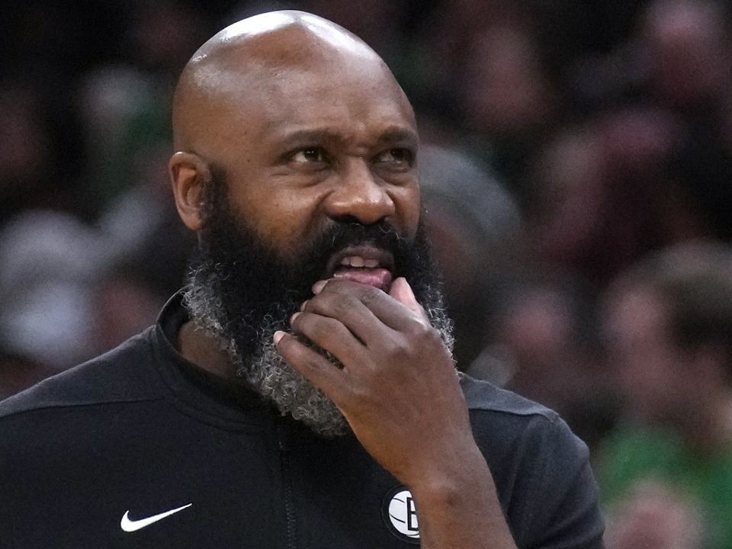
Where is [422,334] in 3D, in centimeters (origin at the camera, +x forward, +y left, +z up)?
(493, -8, -9)

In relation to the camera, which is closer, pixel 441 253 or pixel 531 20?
pixel 441 253

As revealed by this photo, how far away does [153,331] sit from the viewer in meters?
5.73

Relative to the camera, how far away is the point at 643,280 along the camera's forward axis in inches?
398

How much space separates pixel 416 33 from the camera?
17735 mm

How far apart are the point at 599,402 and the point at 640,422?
0.75m

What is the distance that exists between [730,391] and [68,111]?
7.54 m

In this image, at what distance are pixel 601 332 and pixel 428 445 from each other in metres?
7.53

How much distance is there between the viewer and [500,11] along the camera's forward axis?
15994 mm

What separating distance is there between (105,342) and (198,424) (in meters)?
7.24

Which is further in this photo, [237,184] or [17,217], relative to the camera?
[17,217]

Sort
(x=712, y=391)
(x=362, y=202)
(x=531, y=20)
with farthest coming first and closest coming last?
(x=531, y=20) > (x=712, y=391) > (x=362, y=202)

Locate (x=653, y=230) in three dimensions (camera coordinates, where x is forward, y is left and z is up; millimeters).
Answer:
(13254, -1104, 169)

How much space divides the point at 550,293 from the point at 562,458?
6.97 metres

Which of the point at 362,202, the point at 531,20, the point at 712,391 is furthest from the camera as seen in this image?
the point at 531,20

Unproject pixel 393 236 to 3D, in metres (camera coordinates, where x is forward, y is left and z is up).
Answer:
(5.25, -0.04, 0.06)

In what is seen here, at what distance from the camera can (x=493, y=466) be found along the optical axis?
5442mm

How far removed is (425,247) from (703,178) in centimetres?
772

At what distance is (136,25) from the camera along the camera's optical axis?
18.4 m

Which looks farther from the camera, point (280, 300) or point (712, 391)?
point (712, 391)

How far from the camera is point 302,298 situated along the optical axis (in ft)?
17.4

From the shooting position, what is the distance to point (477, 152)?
48.9ft

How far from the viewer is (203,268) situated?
5706 mm
